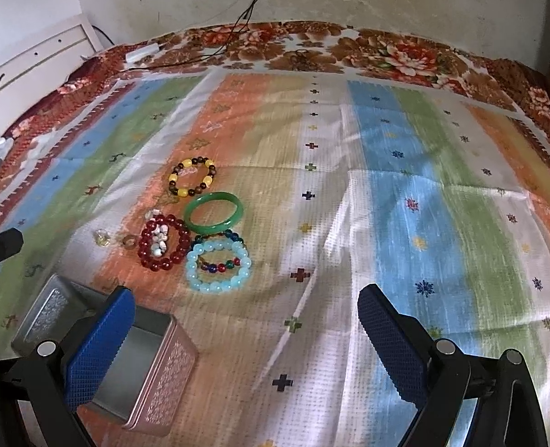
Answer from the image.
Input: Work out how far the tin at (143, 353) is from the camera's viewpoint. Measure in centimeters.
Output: About 21.9 centimeters.
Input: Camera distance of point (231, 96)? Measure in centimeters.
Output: About 57.7 centimeters.
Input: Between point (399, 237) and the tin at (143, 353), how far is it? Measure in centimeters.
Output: About 30.1 centimeters.
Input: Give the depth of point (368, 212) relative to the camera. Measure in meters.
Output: About 0.335 meters.
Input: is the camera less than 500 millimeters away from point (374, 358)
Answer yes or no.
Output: Yes.
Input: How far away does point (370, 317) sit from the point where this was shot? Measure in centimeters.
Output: About 10.3 centimeters.
